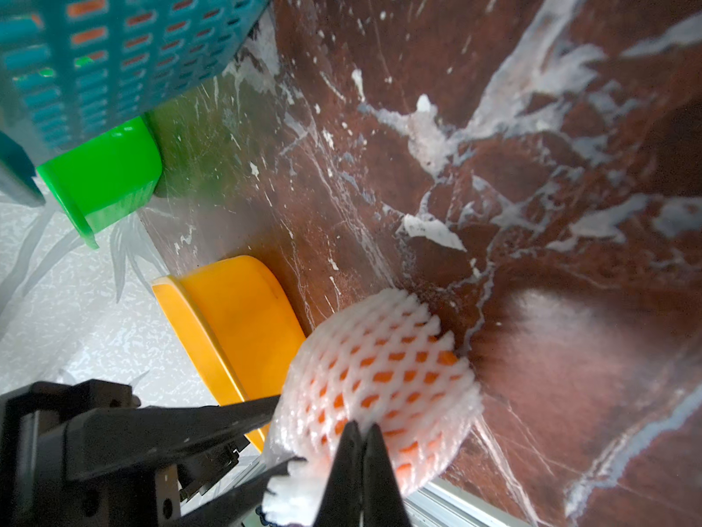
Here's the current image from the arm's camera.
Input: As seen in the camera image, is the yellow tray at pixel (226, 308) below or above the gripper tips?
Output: Above.
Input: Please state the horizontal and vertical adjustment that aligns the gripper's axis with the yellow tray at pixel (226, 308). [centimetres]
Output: 9.2 cm to the left; 2.7 cm down.
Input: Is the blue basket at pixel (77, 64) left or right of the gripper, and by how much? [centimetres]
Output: 7.6 cm to the left.
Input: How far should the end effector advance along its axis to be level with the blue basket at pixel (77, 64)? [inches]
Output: 1.2 in.
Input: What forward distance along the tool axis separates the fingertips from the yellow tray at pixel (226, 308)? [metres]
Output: 0.106 m.
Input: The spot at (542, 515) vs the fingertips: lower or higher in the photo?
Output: Lower.
